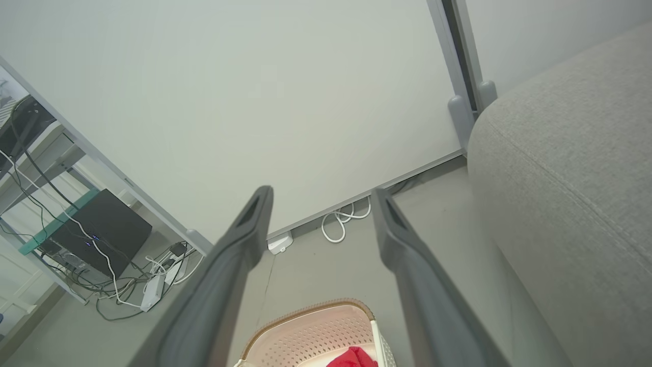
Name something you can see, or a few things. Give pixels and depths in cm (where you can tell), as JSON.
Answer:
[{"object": "black box", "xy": [102, 229], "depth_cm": 161.2}, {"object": "clothing", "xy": [354, 358]}]

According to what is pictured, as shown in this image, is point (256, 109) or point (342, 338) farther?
point (256, 109)

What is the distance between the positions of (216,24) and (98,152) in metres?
0.542

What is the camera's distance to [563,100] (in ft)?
0.920

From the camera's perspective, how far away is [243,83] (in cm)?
62.4

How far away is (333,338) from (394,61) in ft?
2.142

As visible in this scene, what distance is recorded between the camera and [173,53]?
1.907ft

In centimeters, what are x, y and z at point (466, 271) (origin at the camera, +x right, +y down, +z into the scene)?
(31.9, 20.1, 55.0)

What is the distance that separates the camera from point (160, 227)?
6.170ft

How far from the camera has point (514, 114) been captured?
0.327m

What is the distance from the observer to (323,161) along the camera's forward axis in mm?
751

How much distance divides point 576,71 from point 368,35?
15.67 inches

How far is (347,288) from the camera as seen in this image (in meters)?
0.675

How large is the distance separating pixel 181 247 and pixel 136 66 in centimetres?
101.6

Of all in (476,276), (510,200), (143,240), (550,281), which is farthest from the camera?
(143,240)

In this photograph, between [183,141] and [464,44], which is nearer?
[464,44]

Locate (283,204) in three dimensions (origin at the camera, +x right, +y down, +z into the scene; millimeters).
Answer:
(-137, 75, 841)

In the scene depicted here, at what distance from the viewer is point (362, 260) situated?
0.719m
